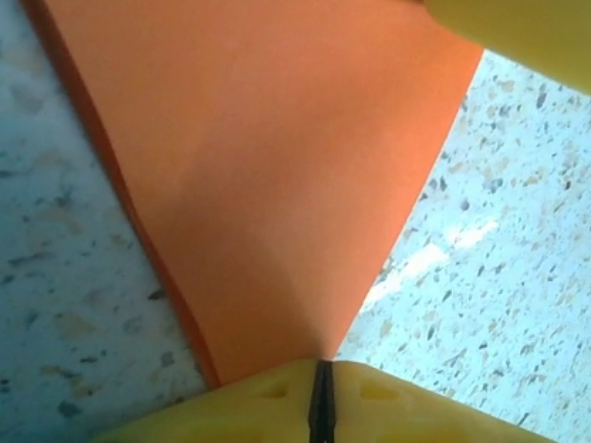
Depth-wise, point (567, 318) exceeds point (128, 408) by 0.072 meters.
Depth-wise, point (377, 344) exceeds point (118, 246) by 0.037 meters.
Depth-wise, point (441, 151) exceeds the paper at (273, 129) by 0.022 meters.
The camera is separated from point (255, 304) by 0.080 meters.
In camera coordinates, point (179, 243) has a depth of 0.069 meters.
